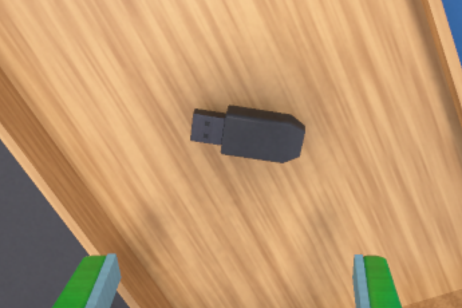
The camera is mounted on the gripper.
- Determine whether the USB stick is within 0.09m of the end-effector fingertips.
= yes
- How far must you still advance to be level with the tray @ (216, 3) (m)? Leave out the unit.
= 0.075
- How far from the tips of my gripper is the spot at (173, 275) (m)? Leave out the unit.
= 0.113
- which direction should the robot hand go, and how much, to face the tray @ (216, 3) straight on
I need it in m. Leave out the unit. Positive means right and up.
= -0.012, +0.045
